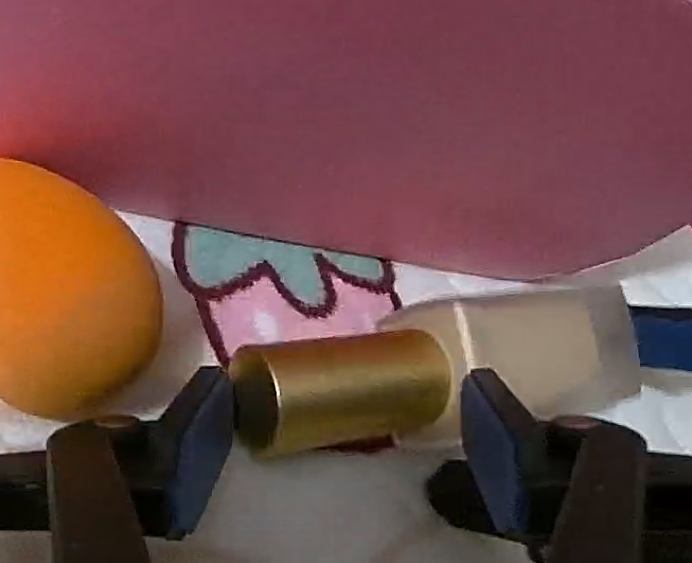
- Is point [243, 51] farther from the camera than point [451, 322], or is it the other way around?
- point [451, 322]
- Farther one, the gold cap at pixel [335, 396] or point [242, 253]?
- point [242, 253]
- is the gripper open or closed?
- open, around the gold cylinder
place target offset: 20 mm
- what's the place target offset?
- 20 mm
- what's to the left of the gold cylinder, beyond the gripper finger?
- a rounded orange object
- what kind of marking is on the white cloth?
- a pink and teal cartoon drawing with dark outlines
